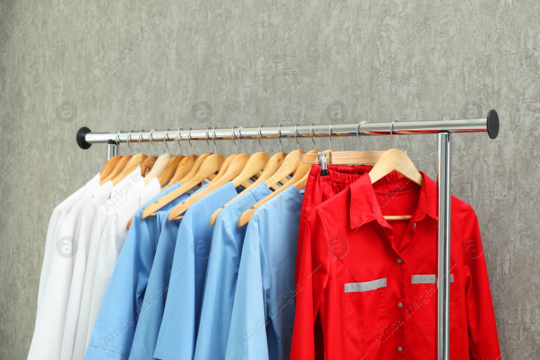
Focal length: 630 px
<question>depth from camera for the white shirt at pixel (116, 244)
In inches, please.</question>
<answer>57.2</answer>
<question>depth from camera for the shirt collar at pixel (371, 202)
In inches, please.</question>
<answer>52.3</answer>
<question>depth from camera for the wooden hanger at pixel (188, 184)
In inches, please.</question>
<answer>59.9</answer>
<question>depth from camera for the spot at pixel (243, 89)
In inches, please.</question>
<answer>81.0</answer>
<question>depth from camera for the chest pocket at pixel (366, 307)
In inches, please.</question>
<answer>53.0</answer>
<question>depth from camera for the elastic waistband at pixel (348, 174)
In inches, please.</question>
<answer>55.2</answer>
